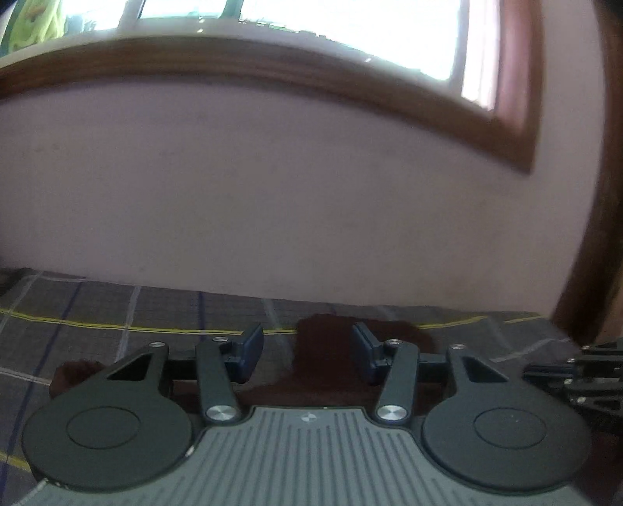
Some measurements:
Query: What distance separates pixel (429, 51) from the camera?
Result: 428 millimetres
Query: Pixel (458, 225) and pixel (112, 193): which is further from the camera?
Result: pixel (458, 225)
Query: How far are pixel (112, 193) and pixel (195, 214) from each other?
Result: 141 millimetres
